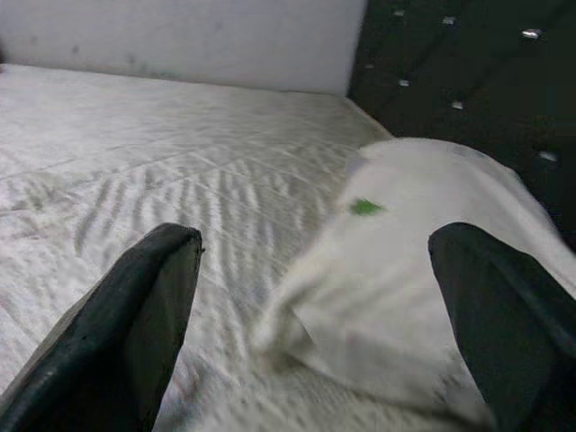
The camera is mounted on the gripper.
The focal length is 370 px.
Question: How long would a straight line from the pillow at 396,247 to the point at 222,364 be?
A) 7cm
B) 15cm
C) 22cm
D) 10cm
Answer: C

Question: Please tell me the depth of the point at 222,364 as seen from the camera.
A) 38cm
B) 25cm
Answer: A

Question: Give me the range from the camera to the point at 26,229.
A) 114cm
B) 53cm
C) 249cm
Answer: B

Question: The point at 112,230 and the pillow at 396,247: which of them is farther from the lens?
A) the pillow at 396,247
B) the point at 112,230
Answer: B

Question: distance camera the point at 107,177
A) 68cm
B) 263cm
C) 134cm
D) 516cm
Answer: A

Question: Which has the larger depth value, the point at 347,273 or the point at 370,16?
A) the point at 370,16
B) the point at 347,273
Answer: A

